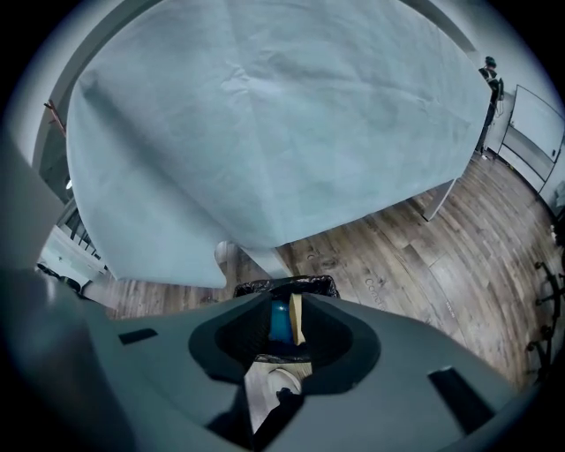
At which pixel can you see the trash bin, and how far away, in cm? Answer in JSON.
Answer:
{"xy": [286, 286], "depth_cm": 33.0}

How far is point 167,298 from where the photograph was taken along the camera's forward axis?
0.699 metres

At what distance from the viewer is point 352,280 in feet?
1.790

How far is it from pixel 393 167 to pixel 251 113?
8.42 inches

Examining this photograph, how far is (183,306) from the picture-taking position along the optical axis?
631 mm

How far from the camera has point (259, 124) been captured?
100 millimetres

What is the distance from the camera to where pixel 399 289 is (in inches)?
17.64

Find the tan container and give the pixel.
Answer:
(297, 320)

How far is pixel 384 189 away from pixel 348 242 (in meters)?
0.510

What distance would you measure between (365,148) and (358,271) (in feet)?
1.877

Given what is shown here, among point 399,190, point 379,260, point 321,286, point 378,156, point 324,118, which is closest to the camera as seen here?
point 324,118

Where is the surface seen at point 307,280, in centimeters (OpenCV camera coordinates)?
(5.9, 13.1, 32.6)

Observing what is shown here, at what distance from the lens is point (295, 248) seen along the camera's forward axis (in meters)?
0.732

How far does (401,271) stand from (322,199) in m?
0.618

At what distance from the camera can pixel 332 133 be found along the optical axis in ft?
0.390

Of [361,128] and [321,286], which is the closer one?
[361,128]

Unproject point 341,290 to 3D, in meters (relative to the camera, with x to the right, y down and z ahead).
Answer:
(0.250, 0.270, 0.537)

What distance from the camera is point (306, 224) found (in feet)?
0.723

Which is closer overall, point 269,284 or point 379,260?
point 269,284
